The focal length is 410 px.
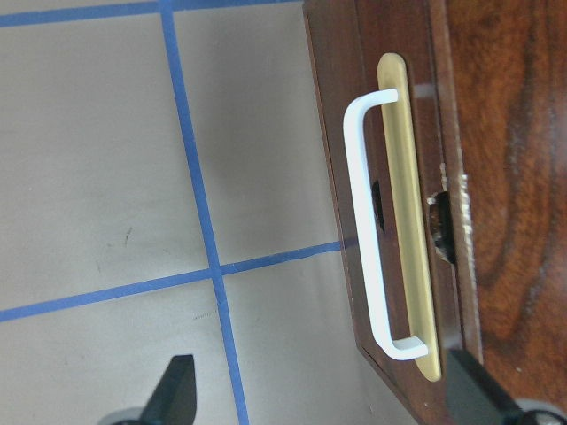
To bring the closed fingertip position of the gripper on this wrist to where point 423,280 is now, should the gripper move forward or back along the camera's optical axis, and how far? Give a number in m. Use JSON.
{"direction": "forward", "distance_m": 0.084}

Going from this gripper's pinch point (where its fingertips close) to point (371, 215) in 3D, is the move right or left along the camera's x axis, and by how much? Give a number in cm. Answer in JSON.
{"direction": "right", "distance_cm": 3.9}

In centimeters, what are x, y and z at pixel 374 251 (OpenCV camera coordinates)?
(5.3, 2.3, 24.7)

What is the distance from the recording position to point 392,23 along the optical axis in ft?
0.74

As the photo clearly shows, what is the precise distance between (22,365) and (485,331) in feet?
1.25

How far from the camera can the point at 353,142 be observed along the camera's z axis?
0.23 m

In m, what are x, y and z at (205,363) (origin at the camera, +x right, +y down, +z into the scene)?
(-0.079, 0.148, 0.407)

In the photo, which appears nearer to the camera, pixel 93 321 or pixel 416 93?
pixel 416 93

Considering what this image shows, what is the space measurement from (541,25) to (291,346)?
343 millimetres

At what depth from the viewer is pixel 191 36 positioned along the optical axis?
0.36 m

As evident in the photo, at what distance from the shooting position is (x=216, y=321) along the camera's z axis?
40.3 centimetres

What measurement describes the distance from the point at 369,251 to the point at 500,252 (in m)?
0.07

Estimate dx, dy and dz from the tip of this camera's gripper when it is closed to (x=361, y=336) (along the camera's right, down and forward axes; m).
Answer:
(0.065, 0.068, 0.262)

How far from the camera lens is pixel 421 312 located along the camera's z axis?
254 mm

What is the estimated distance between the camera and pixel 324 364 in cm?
43.6

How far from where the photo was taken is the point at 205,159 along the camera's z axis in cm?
37.7

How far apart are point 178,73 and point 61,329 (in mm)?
253

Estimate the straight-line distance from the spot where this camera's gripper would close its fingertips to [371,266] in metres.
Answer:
0.10

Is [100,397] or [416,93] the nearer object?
[416,93]

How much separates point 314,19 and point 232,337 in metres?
0.31

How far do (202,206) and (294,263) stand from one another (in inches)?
4.22

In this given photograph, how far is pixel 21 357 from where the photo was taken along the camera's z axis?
1.204 feet

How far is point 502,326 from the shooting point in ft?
0.71

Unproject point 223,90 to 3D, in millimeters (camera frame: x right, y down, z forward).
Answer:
(-56, -112, 371)

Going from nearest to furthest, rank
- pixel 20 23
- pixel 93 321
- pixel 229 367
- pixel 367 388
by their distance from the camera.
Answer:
pixel 20 23, pixel 93 321, pixel 229 367, pixel 367 388

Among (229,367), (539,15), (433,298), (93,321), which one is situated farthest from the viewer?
(229,367)
